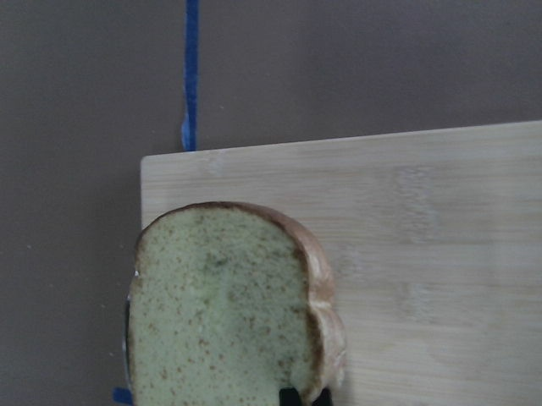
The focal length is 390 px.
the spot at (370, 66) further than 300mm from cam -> No.
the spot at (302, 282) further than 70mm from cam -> Yes.
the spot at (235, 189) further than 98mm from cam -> Yes.
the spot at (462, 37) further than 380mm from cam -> No.
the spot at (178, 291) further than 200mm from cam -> No.
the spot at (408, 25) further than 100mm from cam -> Yes.
